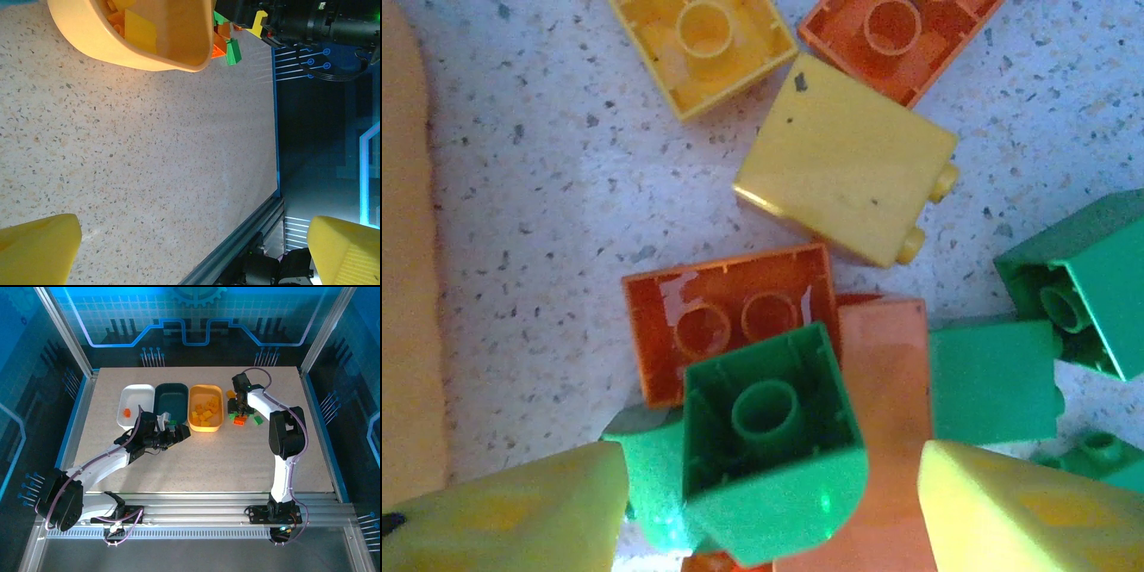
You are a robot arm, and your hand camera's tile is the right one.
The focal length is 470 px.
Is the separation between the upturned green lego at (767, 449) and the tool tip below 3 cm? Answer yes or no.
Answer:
Yes
